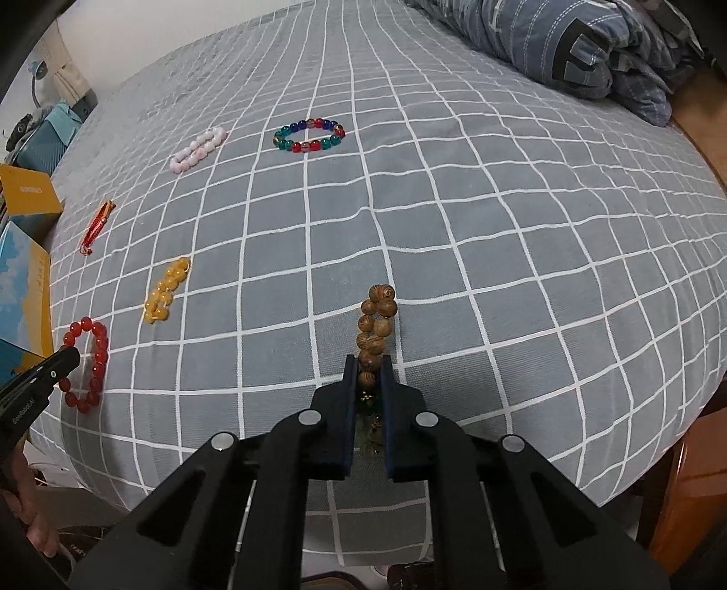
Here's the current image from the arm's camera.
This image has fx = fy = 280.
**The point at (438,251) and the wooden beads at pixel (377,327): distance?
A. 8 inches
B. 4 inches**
B. 4 inches

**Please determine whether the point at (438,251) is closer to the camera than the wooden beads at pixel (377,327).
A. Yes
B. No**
B. No

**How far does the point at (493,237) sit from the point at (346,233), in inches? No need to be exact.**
4 inches

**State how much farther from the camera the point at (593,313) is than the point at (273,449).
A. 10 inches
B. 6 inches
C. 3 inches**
C. 3 inches

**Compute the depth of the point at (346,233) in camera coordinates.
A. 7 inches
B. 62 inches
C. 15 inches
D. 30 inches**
A. 7 inches

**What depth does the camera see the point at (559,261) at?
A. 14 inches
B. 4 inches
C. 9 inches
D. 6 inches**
D. 6 inches

